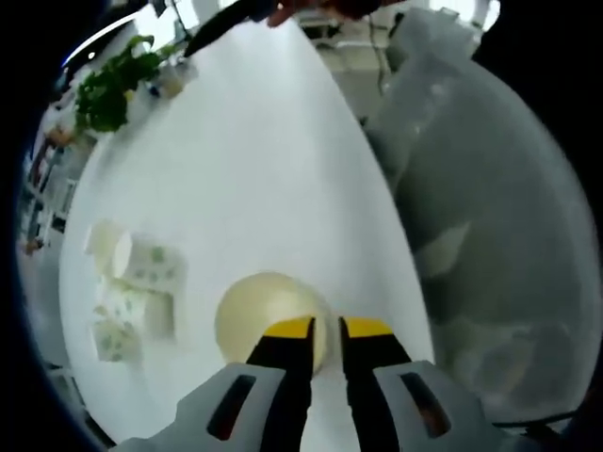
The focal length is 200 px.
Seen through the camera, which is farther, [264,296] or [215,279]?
[215,279]

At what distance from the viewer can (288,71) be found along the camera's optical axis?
1.072 ft

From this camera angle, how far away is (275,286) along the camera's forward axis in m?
0.107

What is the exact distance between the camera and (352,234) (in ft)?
0.654

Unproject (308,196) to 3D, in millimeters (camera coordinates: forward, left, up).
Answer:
(216, 15, 38)

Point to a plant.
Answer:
(104, 88)

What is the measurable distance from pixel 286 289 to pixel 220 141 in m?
0.269

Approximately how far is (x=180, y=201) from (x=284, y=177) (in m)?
0.156

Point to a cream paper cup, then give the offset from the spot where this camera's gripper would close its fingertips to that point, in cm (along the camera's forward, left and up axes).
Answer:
[265, 314], offset (-2.2, 3.0, 0.4)

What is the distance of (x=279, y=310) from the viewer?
0.342 feet

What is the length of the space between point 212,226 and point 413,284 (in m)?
0.229

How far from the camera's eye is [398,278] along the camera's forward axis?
0.596 ft

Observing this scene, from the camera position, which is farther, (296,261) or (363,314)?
(296,261)

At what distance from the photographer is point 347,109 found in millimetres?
264

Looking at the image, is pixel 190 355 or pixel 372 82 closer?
pixel 190 355

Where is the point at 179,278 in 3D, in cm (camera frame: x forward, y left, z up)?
(18.8, 16.9, -5.5)

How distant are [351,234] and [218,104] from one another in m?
0.365

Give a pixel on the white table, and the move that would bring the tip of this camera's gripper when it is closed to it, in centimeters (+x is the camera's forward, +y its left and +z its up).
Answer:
(246, 169), offset (11.0, 9.5, 12.9)

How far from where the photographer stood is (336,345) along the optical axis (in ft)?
0.539

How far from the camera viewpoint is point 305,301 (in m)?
0.105
